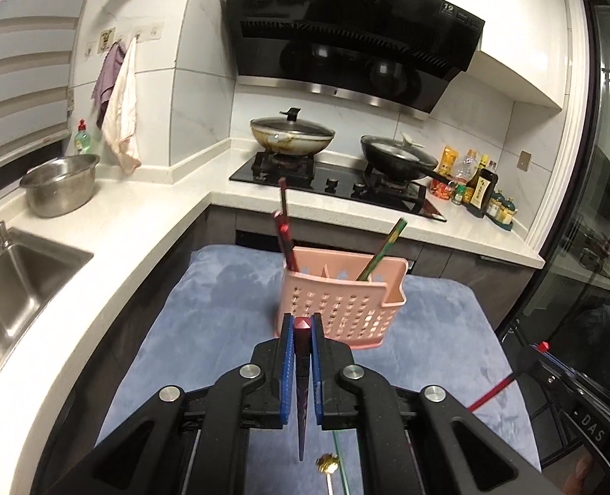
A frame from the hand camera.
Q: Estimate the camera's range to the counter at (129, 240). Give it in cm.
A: 44.9 cm
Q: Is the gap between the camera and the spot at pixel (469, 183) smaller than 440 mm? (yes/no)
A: no
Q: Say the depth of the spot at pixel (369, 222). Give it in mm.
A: 744 mm
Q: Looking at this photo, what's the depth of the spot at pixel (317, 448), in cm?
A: 26.0 cm
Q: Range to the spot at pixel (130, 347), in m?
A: 0.398 m
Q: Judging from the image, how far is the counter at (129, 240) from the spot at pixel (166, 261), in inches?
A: 3.8 in
